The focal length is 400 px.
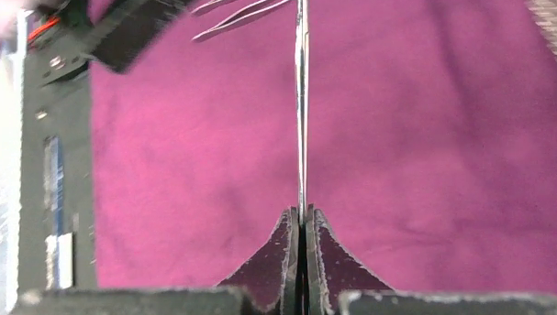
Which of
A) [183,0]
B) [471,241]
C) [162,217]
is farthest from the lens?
[162,217]

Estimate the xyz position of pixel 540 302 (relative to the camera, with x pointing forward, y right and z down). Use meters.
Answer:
(0.031, 0.022, 0.012)

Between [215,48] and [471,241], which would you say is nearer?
[471,241]

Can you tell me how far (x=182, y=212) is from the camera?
1.011ft

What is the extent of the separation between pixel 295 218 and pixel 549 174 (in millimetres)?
156

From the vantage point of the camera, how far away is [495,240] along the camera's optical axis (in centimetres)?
20.5

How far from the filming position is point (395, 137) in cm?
24.4

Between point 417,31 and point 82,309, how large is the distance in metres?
0.262

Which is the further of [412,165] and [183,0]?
[412,165]

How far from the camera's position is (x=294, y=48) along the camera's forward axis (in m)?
0.295

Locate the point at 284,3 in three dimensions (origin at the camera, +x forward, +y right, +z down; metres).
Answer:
(0.309, 0.005, -0.118)

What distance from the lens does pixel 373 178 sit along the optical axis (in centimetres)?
24.5

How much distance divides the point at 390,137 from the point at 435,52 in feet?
0.199

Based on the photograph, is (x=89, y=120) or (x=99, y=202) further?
(x=89, y=120)

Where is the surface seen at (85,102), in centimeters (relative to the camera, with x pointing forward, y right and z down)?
(39.0, -18.1, -5.2)

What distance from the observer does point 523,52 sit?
0.220 m

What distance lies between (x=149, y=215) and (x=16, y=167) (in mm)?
190

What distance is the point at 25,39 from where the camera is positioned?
18.11 inches

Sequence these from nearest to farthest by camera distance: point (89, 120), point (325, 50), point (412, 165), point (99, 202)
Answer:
point (412, 165)
point (325, 50)
point (99, 202)
point (89, 120)

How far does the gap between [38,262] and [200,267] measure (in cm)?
18.1

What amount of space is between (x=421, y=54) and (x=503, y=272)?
0.139m

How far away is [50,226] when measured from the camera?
1.226ft

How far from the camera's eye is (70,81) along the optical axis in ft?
1.334
